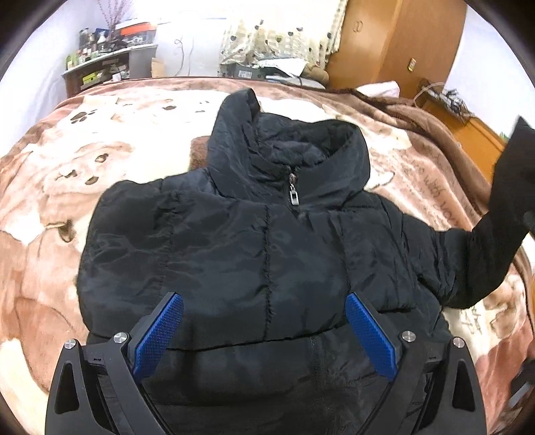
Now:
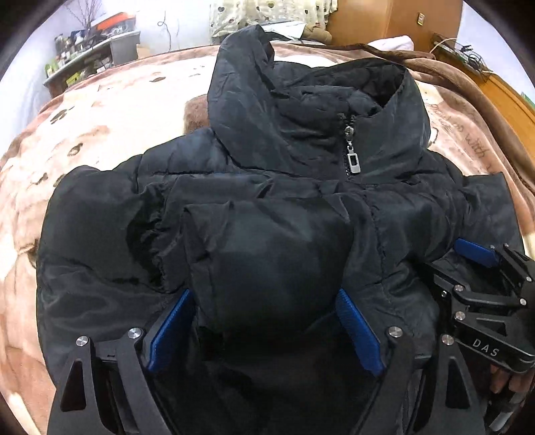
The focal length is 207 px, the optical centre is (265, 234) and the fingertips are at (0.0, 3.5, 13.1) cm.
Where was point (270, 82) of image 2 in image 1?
[247, 141]
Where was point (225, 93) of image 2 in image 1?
[218, 146]
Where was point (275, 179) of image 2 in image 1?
[240, 201]
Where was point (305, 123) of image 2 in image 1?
[264, 172]
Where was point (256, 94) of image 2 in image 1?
[237, 149]
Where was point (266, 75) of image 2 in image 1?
[246, 135]
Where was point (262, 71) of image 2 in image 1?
[245, 131]
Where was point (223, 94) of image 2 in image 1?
[217, 147]
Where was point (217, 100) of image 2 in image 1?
[212, 150]
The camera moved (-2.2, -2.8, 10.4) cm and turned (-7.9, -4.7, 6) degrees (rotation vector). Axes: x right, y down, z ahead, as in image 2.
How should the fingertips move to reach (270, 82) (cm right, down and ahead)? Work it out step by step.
In image 1: (247, 141)
Lens distortion: too large to triangulate
Depth by eye ≈ 16.4 cm
Right of the camera ≈ 0.5 cm
Down from the camera ≈ -15.0 cm
From the fingertips = (right, down, depth) − fingertips = (0.5, -15.0, 16.4) − (0.0, 3.5, 13.1) = (0.5, -18.5, 3.3) cm
If I closed now, would that point be between the fingertips? no
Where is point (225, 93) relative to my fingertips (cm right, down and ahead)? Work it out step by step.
In image 1: (218, 146)
Lens distortion: too large to triangulate
Depth by eye ≈ 15.5 cm
Right of the camera ≈ -3.6 cm
Down from the camera ≈ -12.8 cm
From the fingertips = (right, down, depth) − fingertips = (-3.6, -12.8, 15.5) − (0.0, 3.5, 13.1) = (-3.6, -16.3, 2.4) cm
If I closed now, would that point be between the fingertips? no
